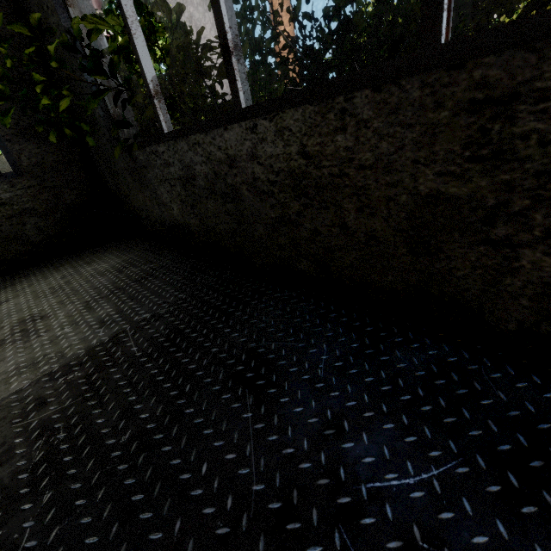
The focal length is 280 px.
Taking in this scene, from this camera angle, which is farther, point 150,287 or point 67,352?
point 150,287

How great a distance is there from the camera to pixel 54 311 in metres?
2.01

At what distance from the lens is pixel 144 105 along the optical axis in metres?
2.26

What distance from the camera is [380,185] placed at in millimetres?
1026

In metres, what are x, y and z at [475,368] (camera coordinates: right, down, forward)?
(0.70, 0.32, 0.97)

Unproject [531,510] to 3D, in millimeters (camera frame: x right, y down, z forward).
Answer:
(580, 533, 624)

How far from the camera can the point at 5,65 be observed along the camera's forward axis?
6.34ft

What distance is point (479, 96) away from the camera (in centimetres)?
73

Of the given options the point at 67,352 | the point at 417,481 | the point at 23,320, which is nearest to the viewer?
the point at 417,481

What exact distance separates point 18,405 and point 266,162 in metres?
1.59

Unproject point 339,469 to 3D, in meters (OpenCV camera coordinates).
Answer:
(0.18, 0.54, 0.77)

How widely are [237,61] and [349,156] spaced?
0.80 meters

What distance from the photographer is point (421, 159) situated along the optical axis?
2.94ft

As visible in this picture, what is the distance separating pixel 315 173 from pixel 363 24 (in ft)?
14.4

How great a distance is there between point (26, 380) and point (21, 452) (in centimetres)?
49

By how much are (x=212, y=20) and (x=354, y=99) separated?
314 feet

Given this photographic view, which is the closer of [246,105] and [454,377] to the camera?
[454,377]

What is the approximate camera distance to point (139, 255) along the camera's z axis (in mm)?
2783

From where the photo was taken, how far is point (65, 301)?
212 cm

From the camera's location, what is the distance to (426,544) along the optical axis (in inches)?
24.0

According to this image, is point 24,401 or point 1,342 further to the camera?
point 1,342

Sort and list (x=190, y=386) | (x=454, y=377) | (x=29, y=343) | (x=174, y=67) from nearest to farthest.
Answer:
(x=454, y=377) < (x=190, y=386) < (x=29, y=343) < (x=174, y=67)

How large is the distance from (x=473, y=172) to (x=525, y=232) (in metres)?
0.23
